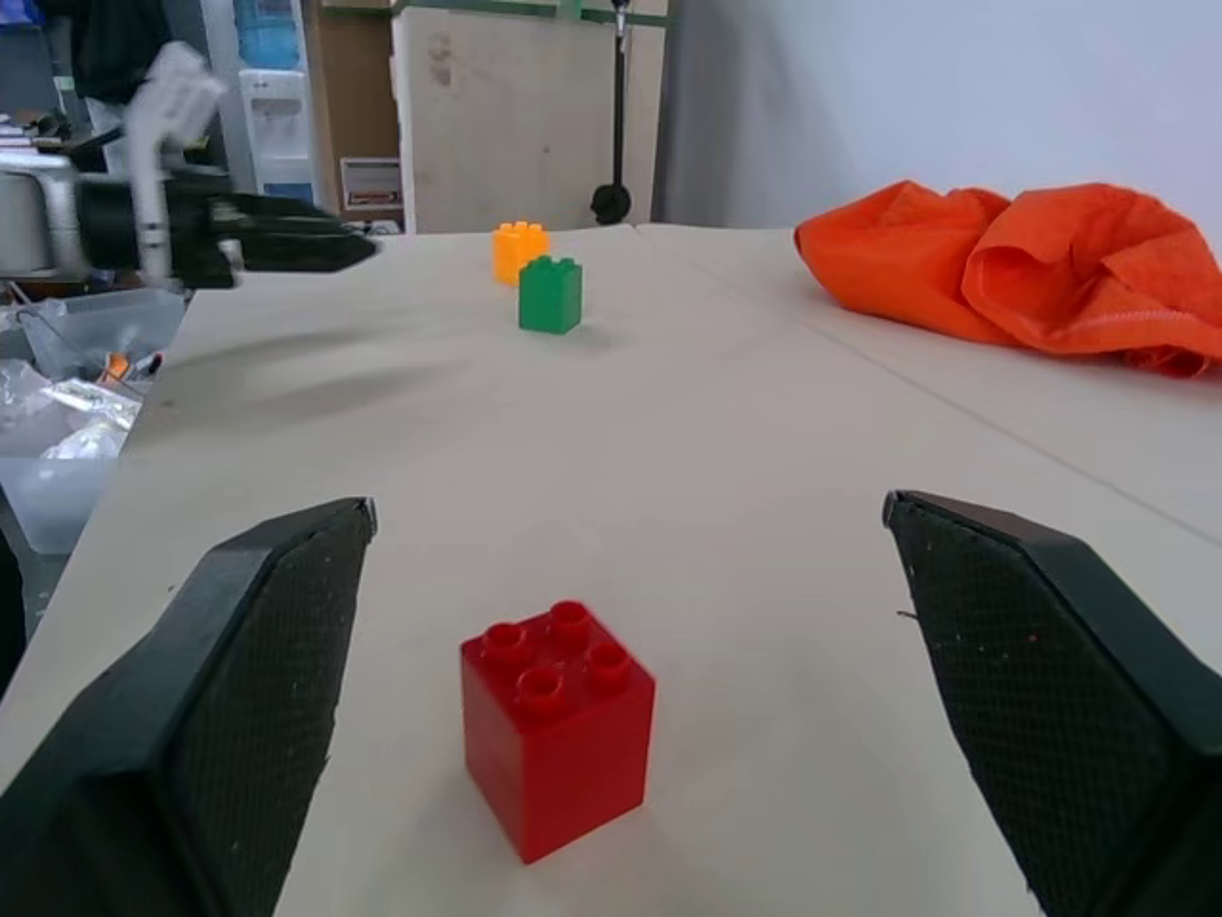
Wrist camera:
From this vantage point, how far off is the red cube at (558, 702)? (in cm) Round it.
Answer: 15cm
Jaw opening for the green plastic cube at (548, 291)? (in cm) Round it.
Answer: 4cm
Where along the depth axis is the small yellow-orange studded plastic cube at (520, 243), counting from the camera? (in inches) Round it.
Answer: 22in
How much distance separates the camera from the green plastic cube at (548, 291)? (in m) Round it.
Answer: 0.47m
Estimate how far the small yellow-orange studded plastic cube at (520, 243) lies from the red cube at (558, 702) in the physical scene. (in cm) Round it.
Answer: 47cm
